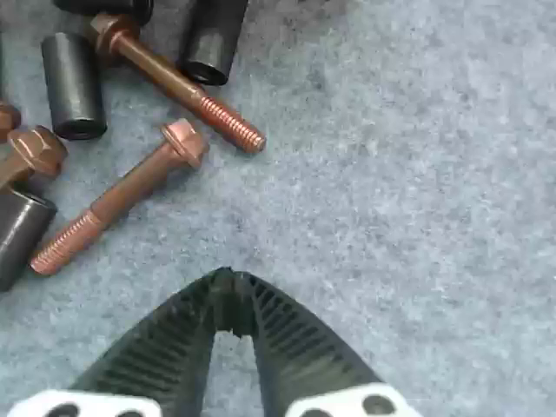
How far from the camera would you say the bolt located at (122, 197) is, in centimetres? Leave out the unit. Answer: 13
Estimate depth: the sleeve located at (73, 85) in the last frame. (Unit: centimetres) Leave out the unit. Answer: 13
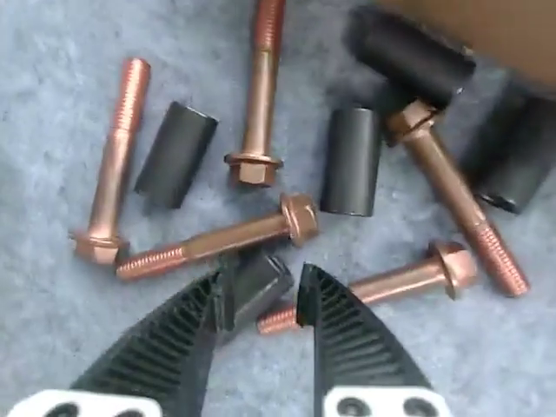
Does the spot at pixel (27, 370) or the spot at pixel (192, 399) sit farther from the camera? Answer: spot at pixel (27, 370)
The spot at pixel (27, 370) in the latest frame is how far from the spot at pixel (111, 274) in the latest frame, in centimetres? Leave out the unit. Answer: 5
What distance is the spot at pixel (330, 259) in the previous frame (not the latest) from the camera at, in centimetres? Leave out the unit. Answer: 14
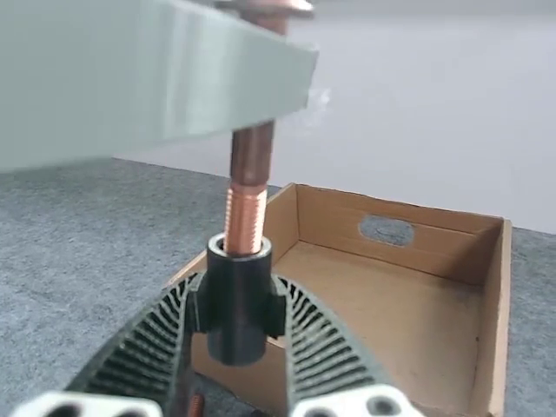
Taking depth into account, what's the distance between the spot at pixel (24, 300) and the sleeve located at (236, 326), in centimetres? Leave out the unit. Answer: 30
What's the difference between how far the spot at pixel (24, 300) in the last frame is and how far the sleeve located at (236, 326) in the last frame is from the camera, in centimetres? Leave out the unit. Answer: 21
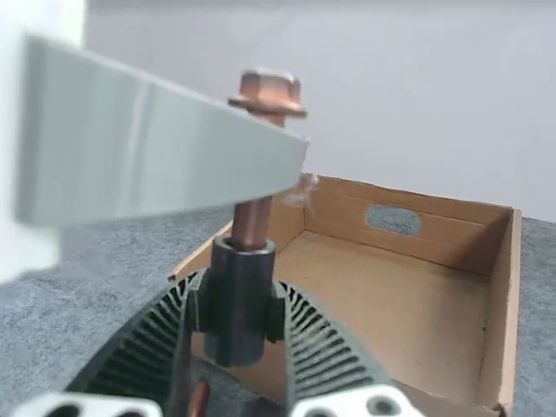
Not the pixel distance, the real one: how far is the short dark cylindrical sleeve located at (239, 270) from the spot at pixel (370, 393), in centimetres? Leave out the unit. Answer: 5
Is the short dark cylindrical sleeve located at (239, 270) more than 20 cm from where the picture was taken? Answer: No.
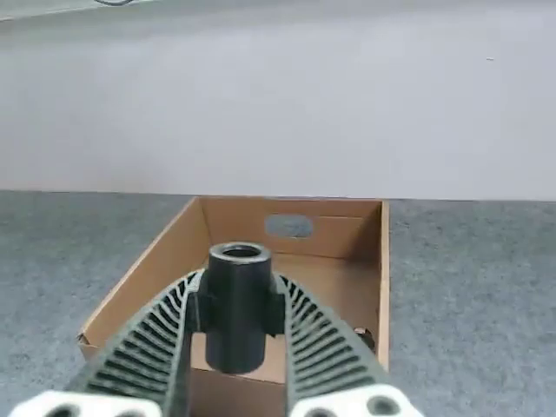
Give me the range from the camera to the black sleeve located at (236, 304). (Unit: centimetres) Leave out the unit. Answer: 11
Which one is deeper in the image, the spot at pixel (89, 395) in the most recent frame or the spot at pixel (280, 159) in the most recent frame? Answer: spot at pixel (280, 159) in the most recent frame
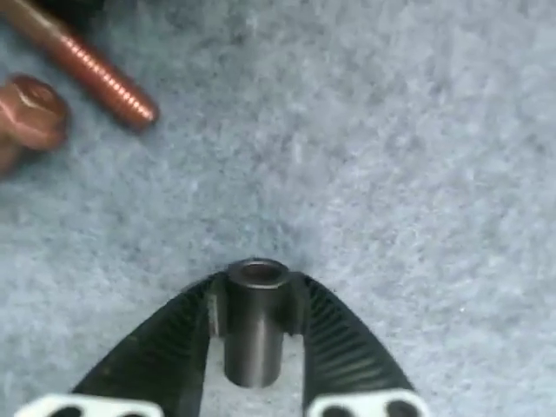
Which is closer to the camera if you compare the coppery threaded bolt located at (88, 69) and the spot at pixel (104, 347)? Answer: coppery threaded bolt located at (88, 69)
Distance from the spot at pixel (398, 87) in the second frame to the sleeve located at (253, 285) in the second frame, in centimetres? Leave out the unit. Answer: 9
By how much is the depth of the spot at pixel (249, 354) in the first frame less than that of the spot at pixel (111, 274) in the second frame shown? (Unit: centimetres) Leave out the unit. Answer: 2
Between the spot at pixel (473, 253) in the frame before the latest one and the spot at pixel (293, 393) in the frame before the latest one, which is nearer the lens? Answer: spot at pixel (293, 393) in the frame before the latest one
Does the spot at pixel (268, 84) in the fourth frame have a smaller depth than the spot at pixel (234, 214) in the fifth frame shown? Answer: Yes.
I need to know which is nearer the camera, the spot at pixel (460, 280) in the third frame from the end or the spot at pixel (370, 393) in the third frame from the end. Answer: spot at pixel (370, 393) in the third frame from the end
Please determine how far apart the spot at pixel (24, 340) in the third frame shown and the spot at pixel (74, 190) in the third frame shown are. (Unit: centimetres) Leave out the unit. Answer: 28
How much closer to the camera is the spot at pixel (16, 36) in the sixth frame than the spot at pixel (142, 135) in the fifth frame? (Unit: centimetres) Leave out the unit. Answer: 43
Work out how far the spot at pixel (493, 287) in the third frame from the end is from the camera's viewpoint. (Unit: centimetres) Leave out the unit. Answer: 30
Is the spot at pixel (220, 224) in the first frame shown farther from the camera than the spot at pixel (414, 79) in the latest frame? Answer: Yes.
